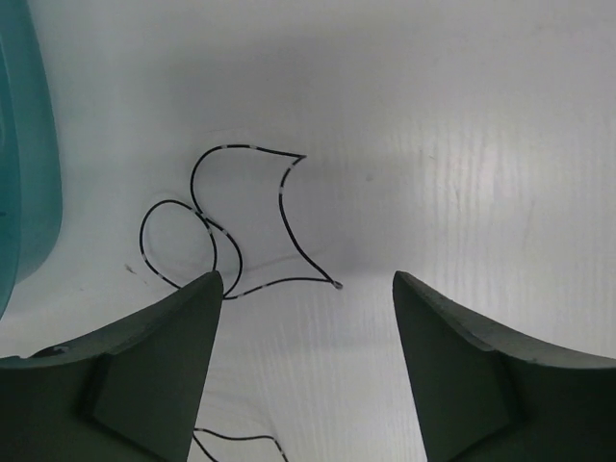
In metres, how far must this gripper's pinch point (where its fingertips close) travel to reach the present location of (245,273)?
0.049

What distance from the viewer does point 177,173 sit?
0.606 ft

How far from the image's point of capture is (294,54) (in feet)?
0.535

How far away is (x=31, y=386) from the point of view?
0.051 m

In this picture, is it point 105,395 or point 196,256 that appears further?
point 196,256

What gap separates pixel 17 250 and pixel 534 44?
8.42 inches

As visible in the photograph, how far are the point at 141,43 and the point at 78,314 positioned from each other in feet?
0.488

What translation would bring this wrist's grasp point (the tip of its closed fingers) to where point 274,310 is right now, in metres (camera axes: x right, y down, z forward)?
(-0.009, 0.019, 0.045)

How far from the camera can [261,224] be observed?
0.605 feet

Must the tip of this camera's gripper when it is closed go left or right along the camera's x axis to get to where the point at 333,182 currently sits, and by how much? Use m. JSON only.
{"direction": "right", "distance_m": 0.019}

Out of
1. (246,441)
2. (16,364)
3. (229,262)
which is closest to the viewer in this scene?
(16,364)

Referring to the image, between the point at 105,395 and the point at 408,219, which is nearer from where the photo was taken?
the point at 105,395

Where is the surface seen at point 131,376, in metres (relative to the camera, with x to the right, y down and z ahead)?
(-0.034, 0.028, 0.078)

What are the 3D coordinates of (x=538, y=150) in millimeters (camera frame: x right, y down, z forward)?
(106, -39, 157)

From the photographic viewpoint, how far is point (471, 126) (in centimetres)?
15.9

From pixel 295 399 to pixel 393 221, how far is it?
0.367 feet

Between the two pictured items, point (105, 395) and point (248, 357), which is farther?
point (248, 357)

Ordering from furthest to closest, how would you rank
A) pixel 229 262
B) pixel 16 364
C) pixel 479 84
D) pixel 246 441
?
pixel 246 441, pixel 229 262, pixel 479 84, pixel 16 364

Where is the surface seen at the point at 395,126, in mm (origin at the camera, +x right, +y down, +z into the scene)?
(44, -50, 164)

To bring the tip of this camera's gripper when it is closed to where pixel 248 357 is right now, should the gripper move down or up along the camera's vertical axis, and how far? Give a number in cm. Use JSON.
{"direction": "down", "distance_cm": 4.7}

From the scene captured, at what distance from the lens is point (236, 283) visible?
0.194 m

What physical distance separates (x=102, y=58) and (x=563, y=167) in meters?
0.216

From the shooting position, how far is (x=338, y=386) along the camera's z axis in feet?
0.655

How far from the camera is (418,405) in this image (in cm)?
11.6

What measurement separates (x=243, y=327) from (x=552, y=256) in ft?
0.509

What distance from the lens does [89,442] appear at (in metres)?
0.067

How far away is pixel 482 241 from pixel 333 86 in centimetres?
9.8
